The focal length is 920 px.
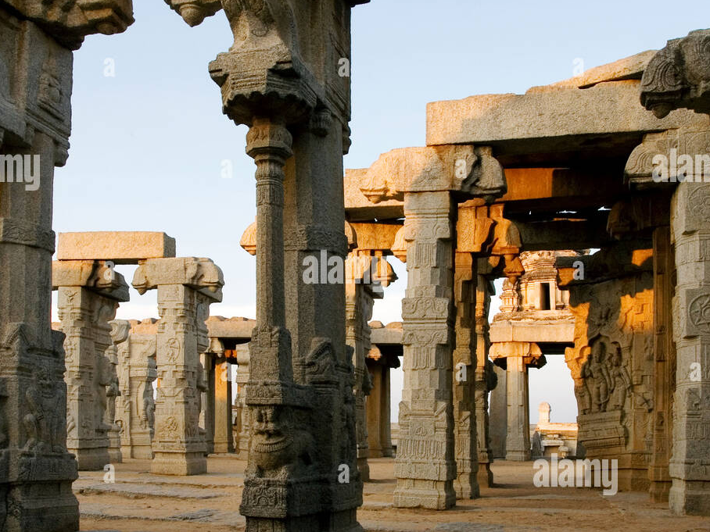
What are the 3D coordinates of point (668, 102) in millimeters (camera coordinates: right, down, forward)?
(2779, -1444, 8246)

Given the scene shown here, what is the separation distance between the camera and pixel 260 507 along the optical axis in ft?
18.8

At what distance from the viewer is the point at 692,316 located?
409 inches

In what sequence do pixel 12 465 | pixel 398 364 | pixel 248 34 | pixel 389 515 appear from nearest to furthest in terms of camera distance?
pixel 248 34 < pixel 12 465 < pixel 389 515 < pixel 398 364

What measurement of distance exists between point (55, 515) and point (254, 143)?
386cm

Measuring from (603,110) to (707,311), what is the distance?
288 cm

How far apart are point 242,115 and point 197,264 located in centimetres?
1270

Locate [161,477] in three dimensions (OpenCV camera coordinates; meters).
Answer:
(-3.47, 3.79, 16.28)

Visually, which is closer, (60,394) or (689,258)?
(60,394)

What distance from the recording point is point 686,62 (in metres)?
8.08

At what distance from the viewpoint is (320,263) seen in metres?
6.60

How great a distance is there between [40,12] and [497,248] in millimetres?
9438

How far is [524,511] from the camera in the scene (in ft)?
38.0

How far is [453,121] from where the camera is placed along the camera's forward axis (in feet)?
39.8

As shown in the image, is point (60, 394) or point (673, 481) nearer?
point (60, 394)

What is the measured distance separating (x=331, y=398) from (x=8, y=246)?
10.9ft

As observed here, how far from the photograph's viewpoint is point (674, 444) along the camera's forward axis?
11.1 m

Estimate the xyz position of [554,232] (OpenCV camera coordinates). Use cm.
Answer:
(380, -64, 1759)

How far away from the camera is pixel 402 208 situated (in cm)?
1601

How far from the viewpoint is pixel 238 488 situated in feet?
47.0

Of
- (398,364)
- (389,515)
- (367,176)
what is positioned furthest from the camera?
(398,364)

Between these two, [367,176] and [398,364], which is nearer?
[367,176]

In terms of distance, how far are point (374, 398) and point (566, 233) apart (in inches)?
504
